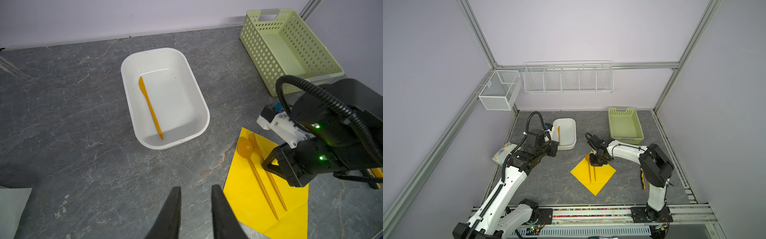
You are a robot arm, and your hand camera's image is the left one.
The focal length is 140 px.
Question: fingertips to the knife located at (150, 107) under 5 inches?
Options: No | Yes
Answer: No

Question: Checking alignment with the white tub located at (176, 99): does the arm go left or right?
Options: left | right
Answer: left

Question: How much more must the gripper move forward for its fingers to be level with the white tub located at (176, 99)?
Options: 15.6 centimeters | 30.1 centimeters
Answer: 30.1 centimeters

